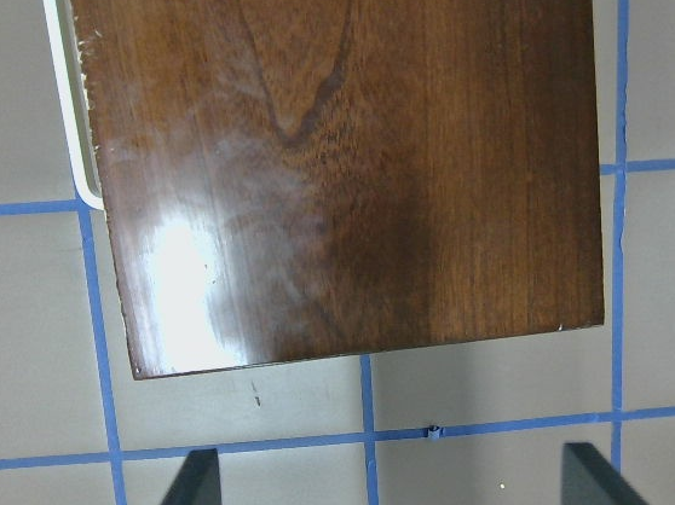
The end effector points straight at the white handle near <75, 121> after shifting 6.8 inches to the left and 4.6 inches up.
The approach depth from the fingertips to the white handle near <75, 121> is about 7.3 inches.
